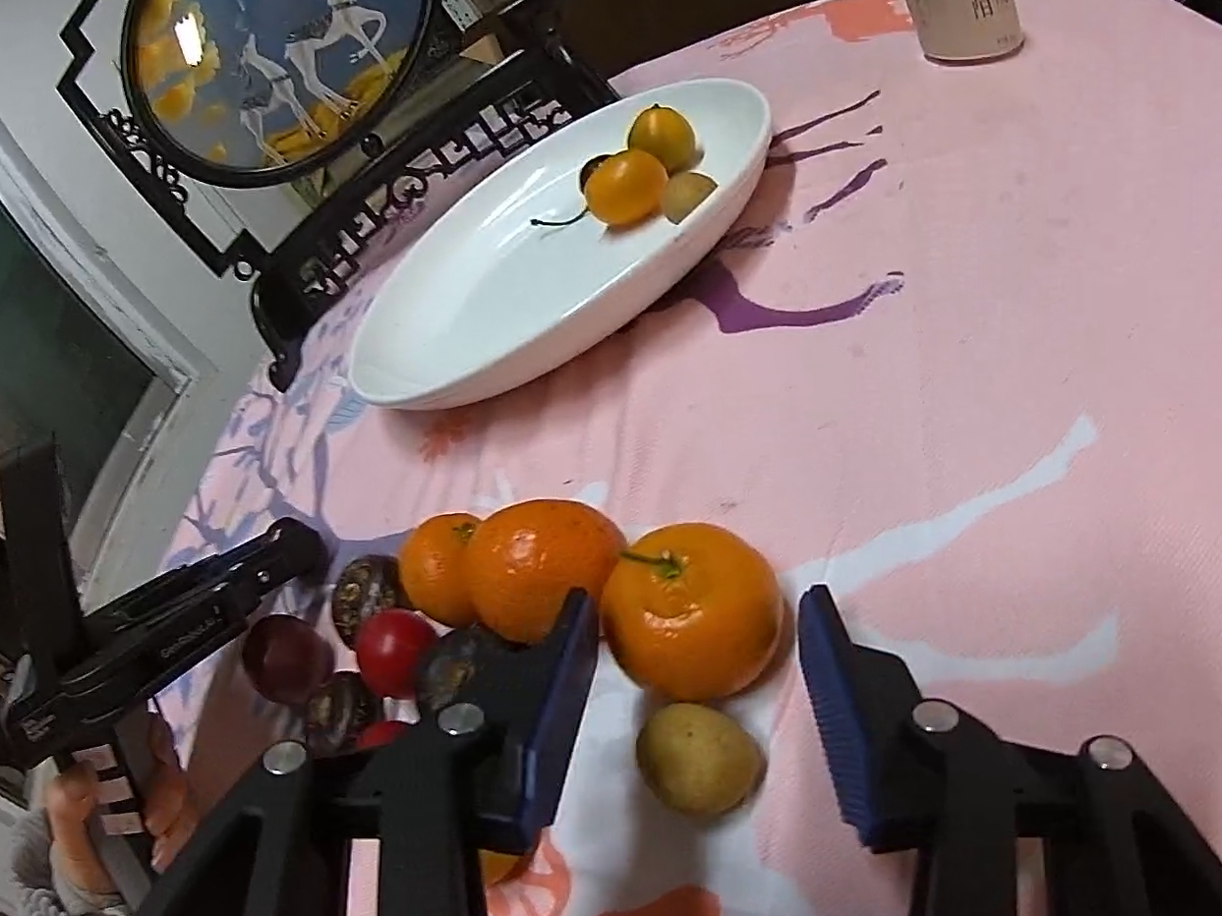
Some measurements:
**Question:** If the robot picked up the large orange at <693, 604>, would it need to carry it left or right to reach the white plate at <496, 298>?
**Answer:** left

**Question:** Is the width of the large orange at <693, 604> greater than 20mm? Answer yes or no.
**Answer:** Yes

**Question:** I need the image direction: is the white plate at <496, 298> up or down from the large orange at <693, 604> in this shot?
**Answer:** up

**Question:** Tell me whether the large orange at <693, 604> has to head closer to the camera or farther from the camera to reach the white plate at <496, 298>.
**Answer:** farther

